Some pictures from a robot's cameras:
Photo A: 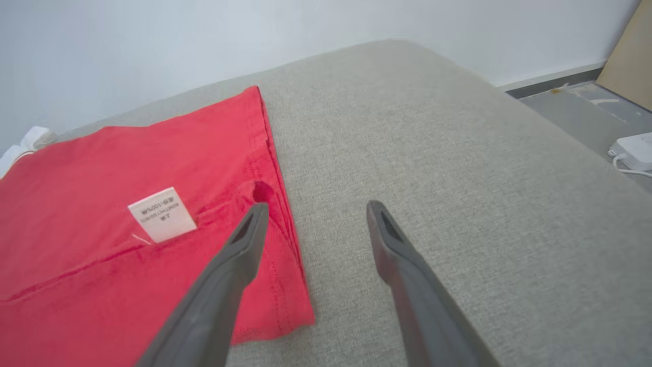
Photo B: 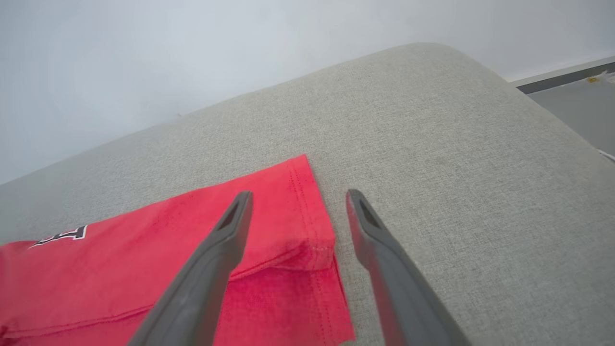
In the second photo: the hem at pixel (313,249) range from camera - 14.4 cm.
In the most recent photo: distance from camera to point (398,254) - 7.0 cm.
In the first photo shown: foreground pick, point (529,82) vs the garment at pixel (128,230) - The garment at pixel (128,230).
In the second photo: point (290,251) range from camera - 14.4 cm.
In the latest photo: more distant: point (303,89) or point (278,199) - Point (303,89).
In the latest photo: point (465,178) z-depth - 17.0 cm.
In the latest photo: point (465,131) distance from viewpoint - 19.7 cm.
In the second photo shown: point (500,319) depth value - 11.9 cm.
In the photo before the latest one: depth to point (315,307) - 11.9 cm.
